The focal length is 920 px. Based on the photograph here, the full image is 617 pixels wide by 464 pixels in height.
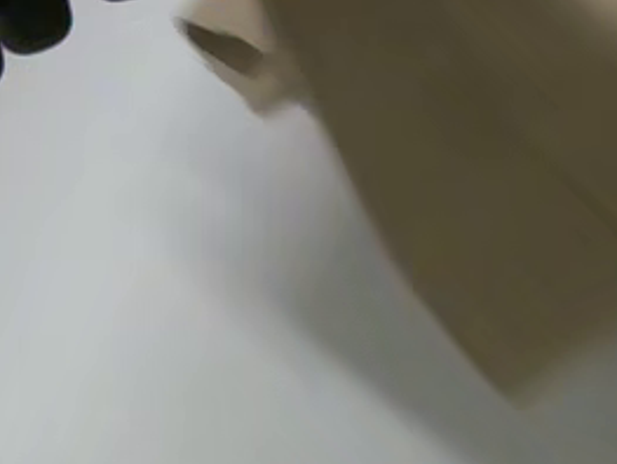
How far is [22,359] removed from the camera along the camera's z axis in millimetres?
350

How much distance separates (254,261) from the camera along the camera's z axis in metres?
0.280

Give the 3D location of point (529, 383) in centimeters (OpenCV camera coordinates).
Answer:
(4.7, 3.3, 20.1)

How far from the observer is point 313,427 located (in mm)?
238

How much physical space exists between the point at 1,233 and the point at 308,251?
0.198m

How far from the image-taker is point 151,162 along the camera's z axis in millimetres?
344

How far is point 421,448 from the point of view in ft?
0.702

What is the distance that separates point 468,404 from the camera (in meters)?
0.210

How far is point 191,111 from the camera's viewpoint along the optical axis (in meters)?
0.341

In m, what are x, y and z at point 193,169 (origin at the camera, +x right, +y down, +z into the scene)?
(-0.041, -0.022, 0.324)

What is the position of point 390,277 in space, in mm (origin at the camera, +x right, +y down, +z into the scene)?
(21, 12, 242)

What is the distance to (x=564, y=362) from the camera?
198 mm

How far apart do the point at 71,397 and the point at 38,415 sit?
0.019 m

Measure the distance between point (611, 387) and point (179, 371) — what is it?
5.43 inches

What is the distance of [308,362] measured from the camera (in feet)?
0.813
